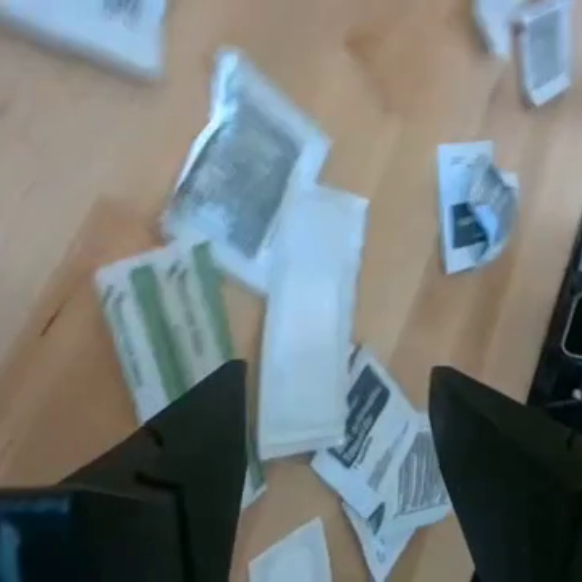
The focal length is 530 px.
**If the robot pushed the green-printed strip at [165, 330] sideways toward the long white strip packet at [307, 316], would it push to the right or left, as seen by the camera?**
right

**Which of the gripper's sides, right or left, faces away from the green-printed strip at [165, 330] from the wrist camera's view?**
right

